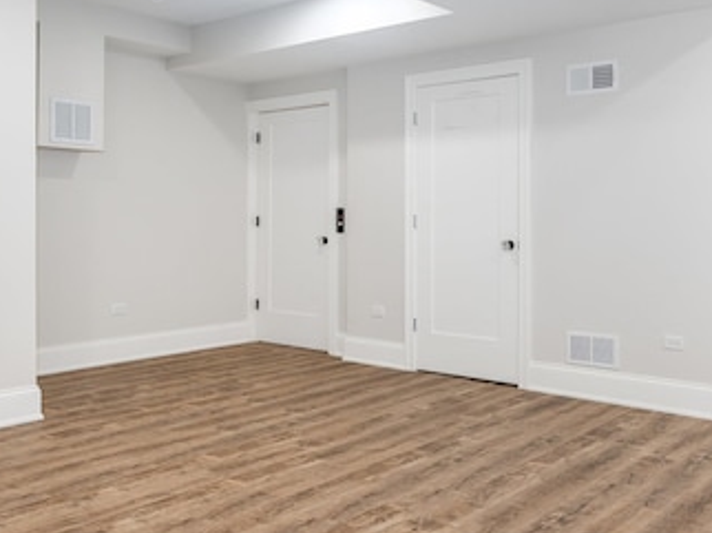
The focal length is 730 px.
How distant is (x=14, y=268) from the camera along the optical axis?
454cm

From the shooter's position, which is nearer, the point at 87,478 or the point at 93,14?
the point at 87,478

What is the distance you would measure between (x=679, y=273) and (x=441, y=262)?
6.18 feet

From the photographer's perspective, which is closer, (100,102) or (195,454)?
(195,454)

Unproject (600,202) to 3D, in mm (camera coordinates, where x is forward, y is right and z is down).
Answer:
(4689, 1636, -429)

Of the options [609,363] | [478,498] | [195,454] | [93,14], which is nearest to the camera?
[478,498]

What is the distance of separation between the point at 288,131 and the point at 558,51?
115 inches

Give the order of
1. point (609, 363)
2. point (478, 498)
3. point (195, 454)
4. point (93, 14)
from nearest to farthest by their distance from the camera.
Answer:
point (478, 498), point (195, 454), point (609, 363), point (93, 14)

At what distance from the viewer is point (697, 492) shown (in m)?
3.14

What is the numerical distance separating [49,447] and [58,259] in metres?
2.26

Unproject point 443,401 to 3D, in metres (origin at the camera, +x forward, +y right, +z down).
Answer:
(4.86, 0.59, 0.88)

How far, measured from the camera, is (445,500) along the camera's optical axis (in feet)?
10.4

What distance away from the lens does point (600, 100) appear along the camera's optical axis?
4649mm

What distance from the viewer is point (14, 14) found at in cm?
443

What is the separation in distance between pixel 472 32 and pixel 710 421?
2.94 meters

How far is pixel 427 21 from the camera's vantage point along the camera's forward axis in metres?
4.63

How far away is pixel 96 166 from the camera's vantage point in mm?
6231

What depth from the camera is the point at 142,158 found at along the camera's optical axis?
257 inches

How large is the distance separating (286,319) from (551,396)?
9.80 ft

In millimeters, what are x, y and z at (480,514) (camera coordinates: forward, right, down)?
(3014, 521, 1000)

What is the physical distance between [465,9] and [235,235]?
3.63 m

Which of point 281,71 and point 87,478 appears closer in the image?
point 87,478

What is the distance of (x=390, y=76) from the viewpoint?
5.89 meters
